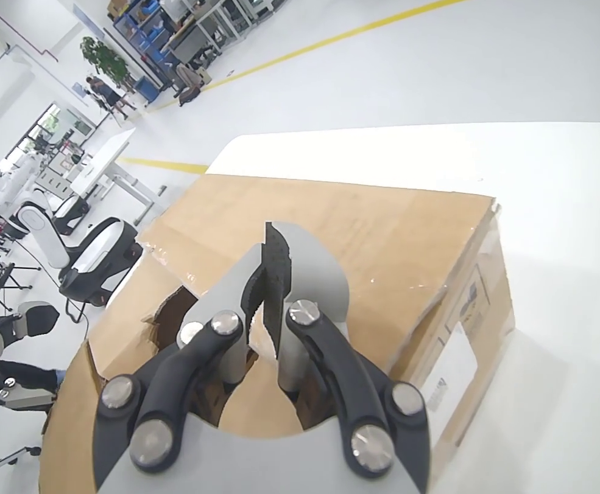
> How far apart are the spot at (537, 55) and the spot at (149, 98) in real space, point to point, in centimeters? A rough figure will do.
around 611 centimeters
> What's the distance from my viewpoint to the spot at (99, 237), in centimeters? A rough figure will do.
around 198 centimeters
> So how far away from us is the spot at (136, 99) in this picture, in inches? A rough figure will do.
around 224 inches
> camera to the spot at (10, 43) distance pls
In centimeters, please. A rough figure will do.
around 509 centimeters
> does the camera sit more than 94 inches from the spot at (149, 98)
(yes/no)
yes
